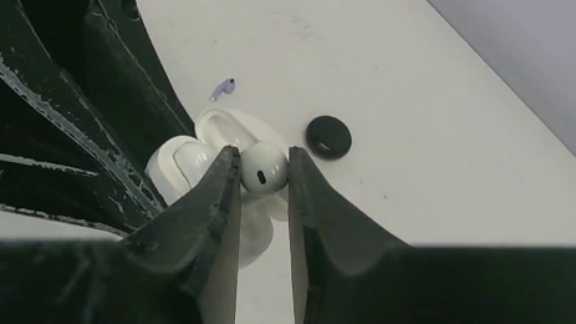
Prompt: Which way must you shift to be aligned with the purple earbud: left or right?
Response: Left

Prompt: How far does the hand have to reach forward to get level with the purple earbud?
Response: 25.2 cm

